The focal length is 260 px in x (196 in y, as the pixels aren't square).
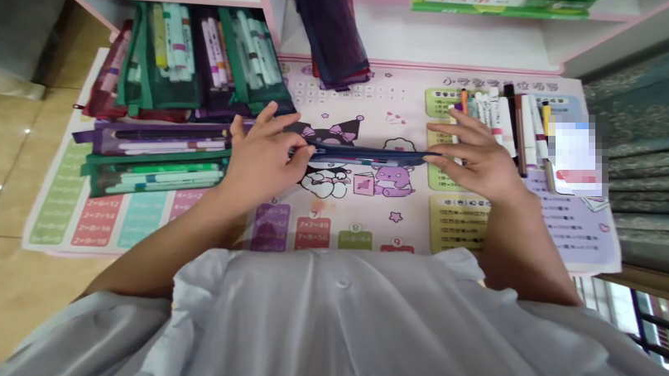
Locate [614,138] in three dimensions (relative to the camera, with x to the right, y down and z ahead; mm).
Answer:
(982, -234, 913)

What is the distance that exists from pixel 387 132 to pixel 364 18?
283 millimetres

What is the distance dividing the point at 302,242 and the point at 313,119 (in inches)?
9.38

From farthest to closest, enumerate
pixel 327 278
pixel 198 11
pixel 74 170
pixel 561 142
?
1. pixel 561 142
2. pixel 74 170
3. pixel 198 11
4. pixel 327 278

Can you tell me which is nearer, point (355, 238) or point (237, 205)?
point (237, 205)

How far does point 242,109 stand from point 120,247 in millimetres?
290

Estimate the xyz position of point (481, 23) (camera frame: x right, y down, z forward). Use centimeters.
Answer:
(27.3, -39.8, 41.2)

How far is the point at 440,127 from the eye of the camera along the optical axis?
0.316 m

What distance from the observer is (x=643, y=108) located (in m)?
0.826

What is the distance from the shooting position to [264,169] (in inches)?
9.62

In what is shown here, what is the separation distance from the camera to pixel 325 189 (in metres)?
0.381

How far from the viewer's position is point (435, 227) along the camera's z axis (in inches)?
15.64

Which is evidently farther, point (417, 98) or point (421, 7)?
point (417, 98)

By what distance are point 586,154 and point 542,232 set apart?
0.208 meters

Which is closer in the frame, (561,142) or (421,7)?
(421,7)

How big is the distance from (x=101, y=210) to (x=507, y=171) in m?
0.517

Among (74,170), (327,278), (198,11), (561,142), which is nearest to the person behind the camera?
(327,278)

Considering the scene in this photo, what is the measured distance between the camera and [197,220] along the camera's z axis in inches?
10.25

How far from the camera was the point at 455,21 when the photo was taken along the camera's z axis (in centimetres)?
40.5

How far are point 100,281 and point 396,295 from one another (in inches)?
11.26

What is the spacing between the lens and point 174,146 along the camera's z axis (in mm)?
338

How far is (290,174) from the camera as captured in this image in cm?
25.7

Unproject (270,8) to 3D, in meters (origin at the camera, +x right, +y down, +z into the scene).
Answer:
(-0.087, -0.324, 0.290)
